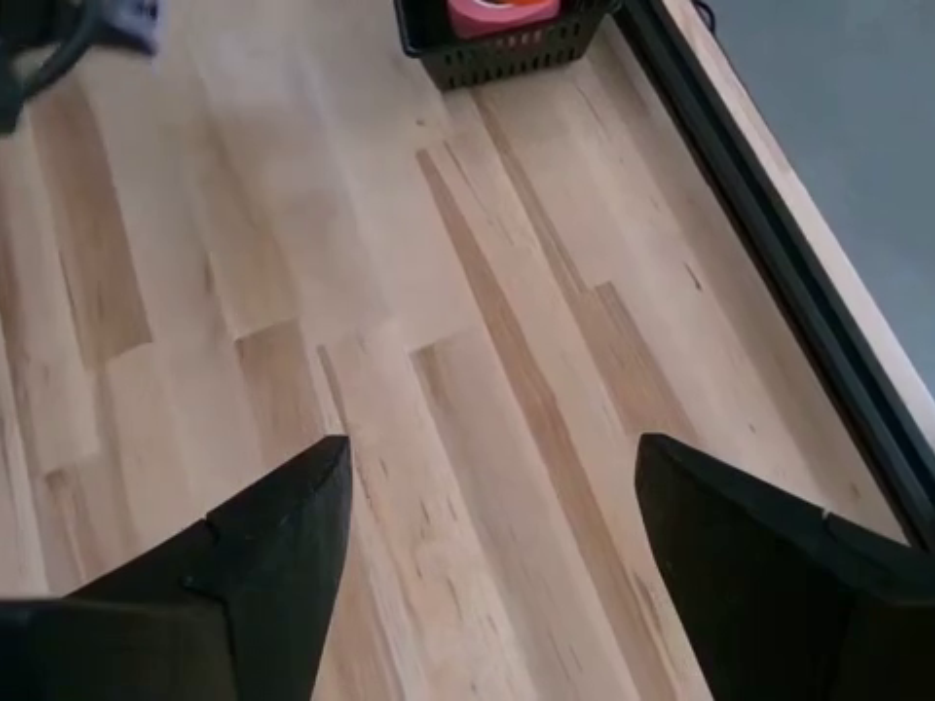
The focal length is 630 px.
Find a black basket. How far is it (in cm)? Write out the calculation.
Location: (464, 61)
Edges: (404, 44), (587, 44)
Size in pixels = 587 - 404 = 183 px
Physical size ≈ 10.3 cm
Distance from the camera = focal length · physical size / size in pixels = 630 · 10.3 / 183 = 35.5 cm
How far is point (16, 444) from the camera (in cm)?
35.2
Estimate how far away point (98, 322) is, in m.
0.36
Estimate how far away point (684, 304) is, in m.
0.33
